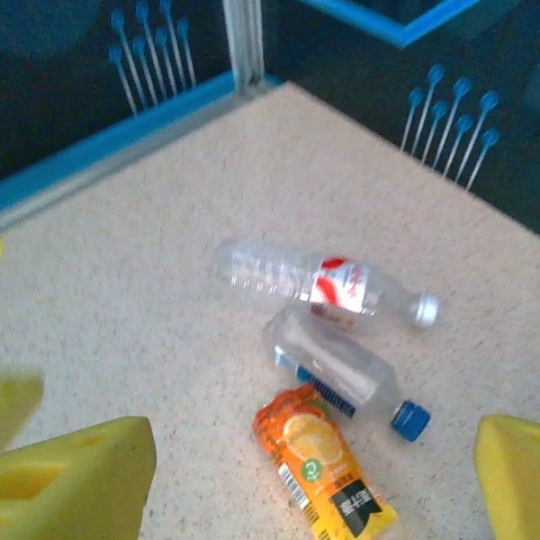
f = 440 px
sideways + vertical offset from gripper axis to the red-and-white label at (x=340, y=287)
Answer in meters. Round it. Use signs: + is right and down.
[+0.03, +0.12]
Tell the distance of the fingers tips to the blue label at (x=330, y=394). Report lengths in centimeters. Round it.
29
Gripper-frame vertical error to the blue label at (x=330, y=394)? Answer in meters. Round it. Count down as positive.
+0.19
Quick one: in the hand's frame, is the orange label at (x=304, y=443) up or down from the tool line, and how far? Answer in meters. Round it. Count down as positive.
+0.19
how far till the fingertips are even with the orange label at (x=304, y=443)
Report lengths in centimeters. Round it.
18
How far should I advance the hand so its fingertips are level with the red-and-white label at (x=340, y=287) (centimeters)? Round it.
30
